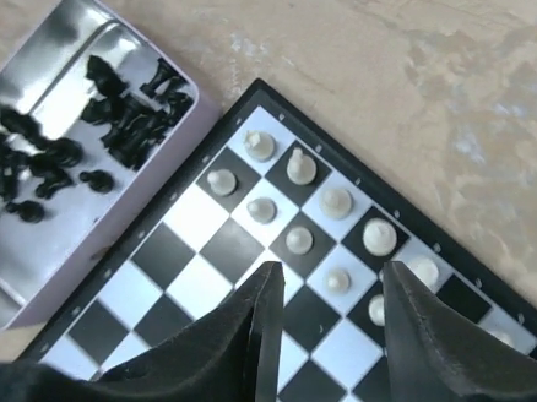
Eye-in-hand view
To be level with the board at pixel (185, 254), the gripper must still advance 0.11 metres.
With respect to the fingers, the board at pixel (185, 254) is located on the left.
